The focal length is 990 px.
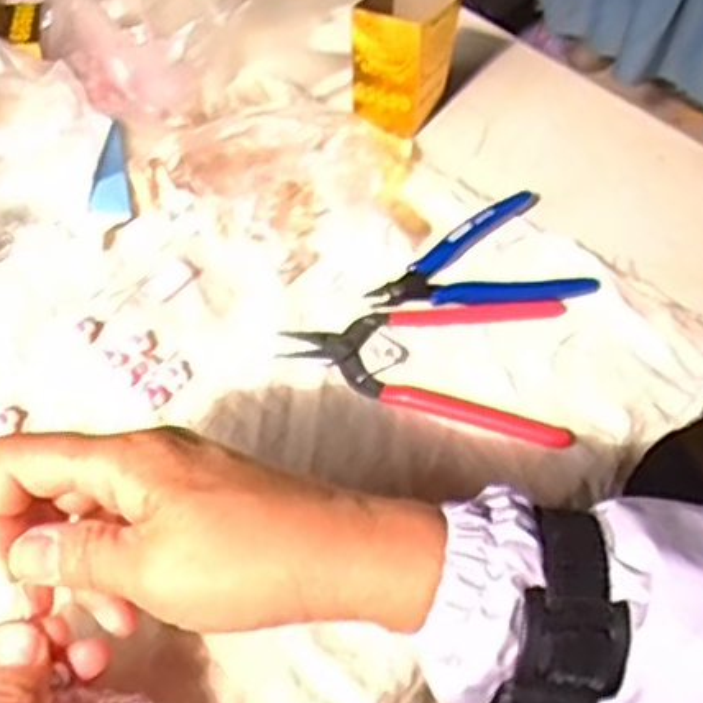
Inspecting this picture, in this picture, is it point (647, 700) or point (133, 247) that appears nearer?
point (647, 700)

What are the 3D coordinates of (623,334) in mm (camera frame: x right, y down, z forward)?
(143, -9, 514)

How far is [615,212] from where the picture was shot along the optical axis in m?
0.568

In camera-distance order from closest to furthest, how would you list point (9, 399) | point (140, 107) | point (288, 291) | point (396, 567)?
point (396, 567)
point (9, 399)
point (288, 291)
point (140, 107)

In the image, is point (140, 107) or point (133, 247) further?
point (140, 107)

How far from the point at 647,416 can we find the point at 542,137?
0.202 meters

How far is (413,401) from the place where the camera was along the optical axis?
48.7 centimetres

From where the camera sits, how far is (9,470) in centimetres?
33.8

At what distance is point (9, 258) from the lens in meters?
0.529

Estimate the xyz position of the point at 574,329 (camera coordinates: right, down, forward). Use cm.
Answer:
(11.6, -1.2, 51.3)

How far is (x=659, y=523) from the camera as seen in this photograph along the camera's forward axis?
32.9cm

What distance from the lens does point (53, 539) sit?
351mm

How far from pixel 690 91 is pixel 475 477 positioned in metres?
0.933

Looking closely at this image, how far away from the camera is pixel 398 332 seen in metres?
0.509

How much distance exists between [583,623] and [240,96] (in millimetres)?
411

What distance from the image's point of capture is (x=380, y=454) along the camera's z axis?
46.9 cm

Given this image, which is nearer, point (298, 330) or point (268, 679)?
point (268, 679)

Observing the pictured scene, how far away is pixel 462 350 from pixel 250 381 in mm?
109

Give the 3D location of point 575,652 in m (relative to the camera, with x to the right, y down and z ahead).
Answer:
(0.071, 0.095, 0.316)

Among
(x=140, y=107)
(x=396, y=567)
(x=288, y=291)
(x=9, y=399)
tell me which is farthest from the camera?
(x=140, y=107)

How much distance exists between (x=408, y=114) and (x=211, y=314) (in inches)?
7.13

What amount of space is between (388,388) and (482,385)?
0.047 meters

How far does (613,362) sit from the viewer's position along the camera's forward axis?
0.506 m
